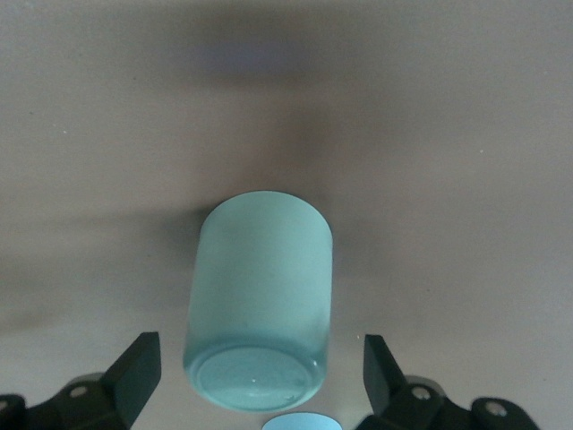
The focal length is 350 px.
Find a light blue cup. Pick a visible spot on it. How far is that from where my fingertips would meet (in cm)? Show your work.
Where the fingertips would meet: pixel (265, 342), depth ≈ 16.4 cm
Light blue cup: pixel (257, 345), depth ≈ 12.1 cm
Forward = object depth − fingertip depth = 12.1 − 16.4 = -4.3 cm
Right of the fingertips ≈ 0.0 cm
Down from the fingertips ≈ -1.5 cm
Straight-line distance = √(forward² + right² + down²) = √((-4.3)² + 0.0² + (-1.5)²) = 4.6 cm
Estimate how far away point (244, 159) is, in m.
0.168
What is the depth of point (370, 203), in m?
0.183
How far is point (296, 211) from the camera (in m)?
0.173
